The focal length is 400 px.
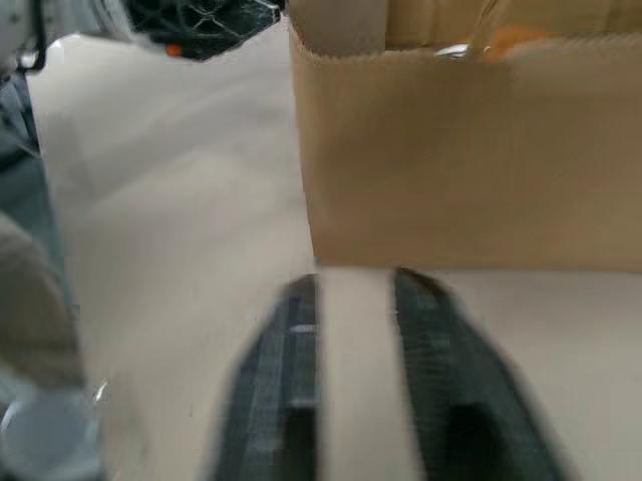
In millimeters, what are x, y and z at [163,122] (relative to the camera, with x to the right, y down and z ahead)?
(-122, -94, 314)

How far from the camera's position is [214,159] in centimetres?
27.5

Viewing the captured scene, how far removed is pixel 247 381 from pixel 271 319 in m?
0.016

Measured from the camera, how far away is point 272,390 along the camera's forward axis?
0.064 meters

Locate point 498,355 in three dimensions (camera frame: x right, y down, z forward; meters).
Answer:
(0.032, 0.020, 0.069)

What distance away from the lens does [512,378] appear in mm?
67

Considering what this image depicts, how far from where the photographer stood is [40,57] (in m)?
0.261

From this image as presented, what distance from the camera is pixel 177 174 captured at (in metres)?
0.273

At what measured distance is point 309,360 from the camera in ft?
0.222

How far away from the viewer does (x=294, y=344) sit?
7.0 centimetres

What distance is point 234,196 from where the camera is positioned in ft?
0.817

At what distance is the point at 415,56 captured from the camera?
0.353 feet

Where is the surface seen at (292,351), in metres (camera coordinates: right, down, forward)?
(-0.004, 0.019, 0.069)
